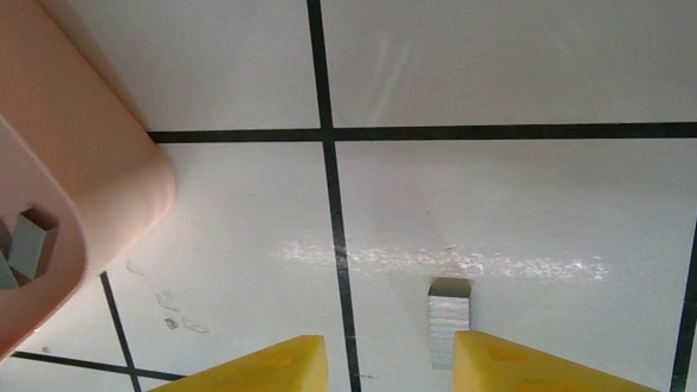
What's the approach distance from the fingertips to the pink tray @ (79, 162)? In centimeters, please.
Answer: 4.1 cm.
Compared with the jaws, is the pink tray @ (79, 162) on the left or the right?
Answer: Left.
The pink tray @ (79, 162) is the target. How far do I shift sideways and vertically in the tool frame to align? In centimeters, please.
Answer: Left: 7.9 cm; up: 2.5 cm.
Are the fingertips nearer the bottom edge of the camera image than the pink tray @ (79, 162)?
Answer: Yes.
